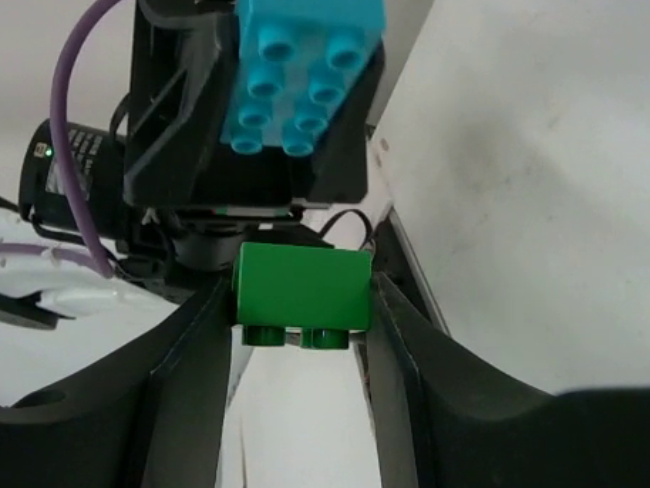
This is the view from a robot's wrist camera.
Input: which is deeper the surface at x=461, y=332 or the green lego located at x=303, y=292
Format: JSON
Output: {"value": "surface at x=461, y=332"}
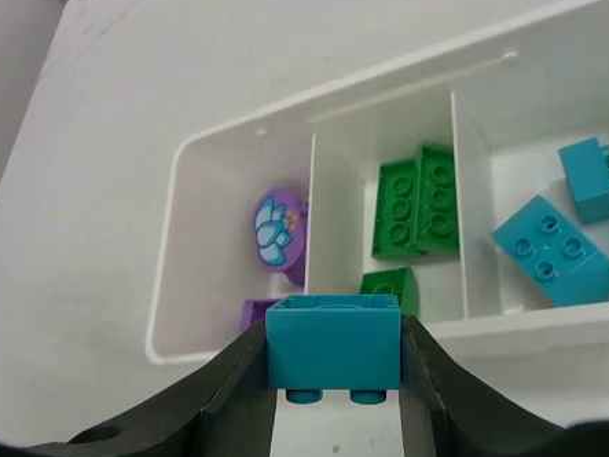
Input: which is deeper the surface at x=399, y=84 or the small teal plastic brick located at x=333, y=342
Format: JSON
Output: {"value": "surface at x=399, y=84"}
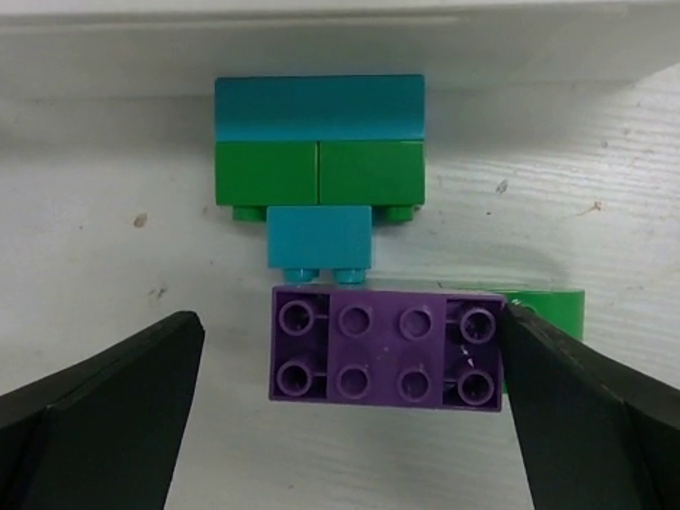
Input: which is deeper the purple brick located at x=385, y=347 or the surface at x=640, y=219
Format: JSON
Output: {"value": "surface at x=640, y=219"}
